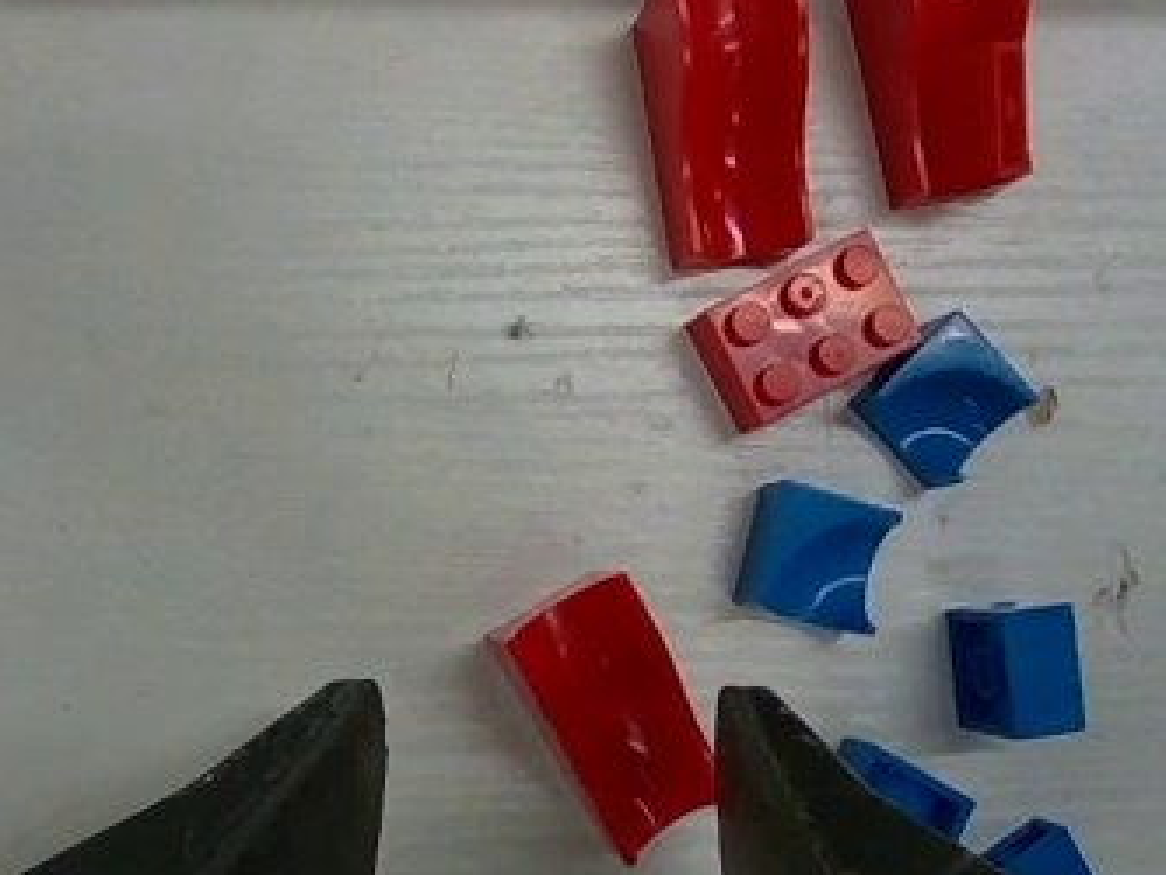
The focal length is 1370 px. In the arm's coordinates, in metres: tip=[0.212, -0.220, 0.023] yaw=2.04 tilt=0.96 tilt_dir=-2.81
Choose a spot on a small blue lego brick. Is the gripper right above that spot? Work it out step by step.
Small blue lego brick: at (936, 404)
Spot straight below the gripper: (558, 712)
Gap right in the image ≈ 0.049 m
Gap up in the image ≈ 0.038 m
Image right, in the arm's axes = (cos(yaw), sin(yaw)) = (cos(2.04), sin(2.04)) = (-0.452, 0.892)
Image up, in the arm's axes = (-sin(yaw), cos(yaw)) = (-0.892, -0.452)
Move = gap right × image right + gap up × image up = 0.049 × (-0.452, 0.892) + 0.038 × (-0.892, -0.452) = (-0.056, 0.027) m
Target = tip + move = (0.212, -0.220) + (-0.056, 0.027) = (0.156, -0.193) m
Distance to move = √((-0.056)² + 0.027²) = 0.062 m
Lined up (within 0.02 m)? 0.062 ≥ 0.02, so no
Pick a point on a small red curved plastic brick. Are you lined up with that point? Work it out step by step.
Small red curved plastic brick: at (719, 40)
Spot straight below the gripper: (558, 712)
Gap right in the image ≈ 0.018 m
Gap up in the image ≈ 0.078 m
Image right, in the arm's axes = (cos(yaw), sin(yaw)) = (cos(2.04), sin(2.04)) = (-0.452, 0.892)
Image up, in the arm's axes = (-sin(yaw), cos(yaw)) = (-0.892, -0.452)
Move = gap right × image right + gap up × image up = 0.018 × (-0.452, 0.892) + 0.078 × (-0.892, -0.452) = (-0.078, -0.019) m
Target = tip + move = (0.212, -0.220) + (-0.078, -0.019) = (0.134, -0.239) m
Distance to move = √((-0.078)² + (-0.019)²) = 0.080 m
Lined up (within 0.02 m)? 0.080 ≥ 0.02, so no
